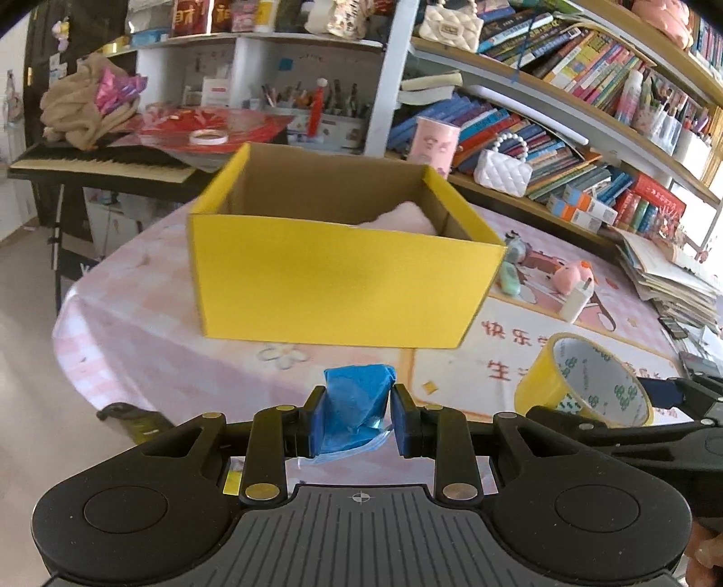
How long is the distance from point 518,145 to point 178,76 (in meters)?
1.14

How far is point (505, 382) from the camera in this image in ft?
1.01

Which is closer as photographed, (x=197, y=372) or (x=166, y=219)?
(x=197, y=372)

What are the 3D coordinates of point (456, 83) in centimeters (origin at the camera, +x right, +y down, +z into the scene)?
(21.2, -52.1, 62.1)

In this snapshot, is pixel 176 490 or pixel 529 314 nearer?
pixel 176 490

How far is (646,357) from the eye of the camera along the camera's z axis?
0.40m

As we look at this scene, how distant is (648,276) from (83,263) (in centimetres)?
160.8

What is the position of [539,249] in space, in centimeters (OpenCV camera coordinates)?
(35.0, -12.3, 59.9)

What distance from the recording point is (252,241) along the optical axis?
8.64 inches

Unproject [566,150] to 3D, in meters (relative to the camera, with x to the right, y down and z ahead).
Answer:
(0.502, -0.399, 0.651)

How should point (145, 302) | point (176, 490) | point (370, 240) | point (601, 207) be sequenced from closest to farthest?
1. point (176, 490)
2. point (370, 240)
3. point (145, 302)
4. point (601, 207)

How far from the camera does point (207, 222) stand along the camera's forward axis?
8.06 inches

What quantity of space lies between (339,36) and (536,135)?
0.51 meters

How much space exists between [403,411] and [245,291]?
180mm

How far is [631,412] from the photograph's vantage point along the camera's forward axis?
0.17m

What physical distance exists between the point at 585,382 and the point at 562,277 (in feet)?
1.04

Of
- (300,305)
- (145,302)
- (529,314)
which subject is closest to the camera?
(300,305)

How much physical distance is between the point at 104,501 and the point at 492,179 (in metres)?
0.80

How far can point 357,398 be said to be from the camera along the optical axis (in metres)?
0.14

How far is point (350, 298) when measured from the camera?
26.5 cm

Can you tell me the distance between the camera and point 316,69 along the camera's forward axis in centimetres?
83.5

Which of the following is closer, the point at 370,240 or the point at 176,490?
the point at 176,490

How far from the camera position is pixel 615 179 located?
25.66 inches
